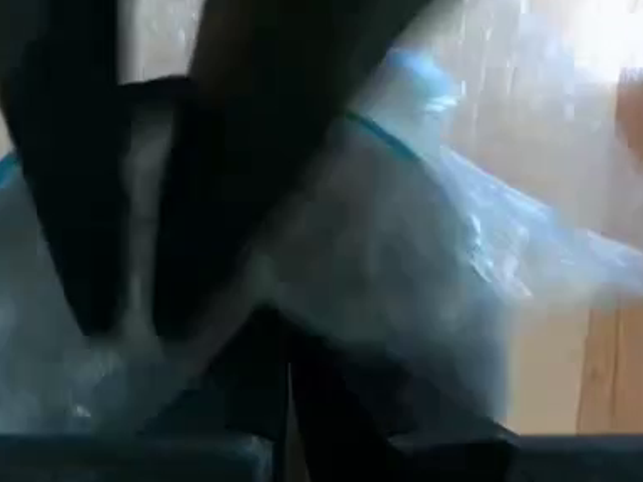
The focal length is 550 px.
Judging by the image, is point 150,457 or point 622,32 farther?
point 622,32

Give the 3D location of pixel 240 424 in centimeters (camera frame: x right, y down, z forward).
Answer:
(-0.9, 2.0, 6.0)

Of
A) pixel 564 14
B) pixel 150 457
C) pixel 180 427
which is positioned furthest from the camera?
pixel 564 14

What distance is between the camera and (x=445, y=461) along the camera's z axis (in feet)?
0.148

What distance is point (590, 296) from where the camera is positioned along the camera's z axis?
19.4 cm

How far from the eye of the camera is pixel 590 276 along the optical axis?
0.195 metres

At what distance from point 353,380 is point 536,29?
15.4 centimetres

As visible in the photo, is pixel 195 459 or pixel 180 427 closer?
pixel 195 459

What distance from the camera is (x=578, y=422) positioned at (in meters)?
0.189

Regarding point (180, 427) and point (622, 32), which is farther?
point (622, 32)

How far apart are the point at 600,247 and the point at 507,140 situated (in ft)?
0.169

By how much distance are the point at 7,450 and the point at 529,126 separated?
7.14 inches

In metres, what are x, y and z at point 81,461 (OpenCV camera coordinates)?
(-0.015, 0.014, 0.033)

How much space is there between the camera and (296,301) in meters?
0.104

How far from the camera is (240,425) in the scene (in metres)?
0.059

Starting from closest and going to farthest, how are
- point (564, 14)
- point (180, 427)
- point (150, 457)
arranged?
point (150, 457)
point (180, 427)
point (564, 14)

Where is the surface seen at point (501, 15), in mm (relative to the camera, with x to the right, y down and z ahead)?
(56, -71, 178)

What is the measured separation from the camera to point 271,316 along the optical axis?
0.311 ft

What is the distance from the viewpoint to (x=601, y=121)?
0.195 m

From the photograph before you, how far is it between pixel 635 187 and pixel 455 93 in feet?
0.245

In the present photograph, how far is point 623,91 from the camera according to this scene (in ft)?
0.643

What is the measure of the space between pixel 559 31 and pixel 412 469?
176 millimetres
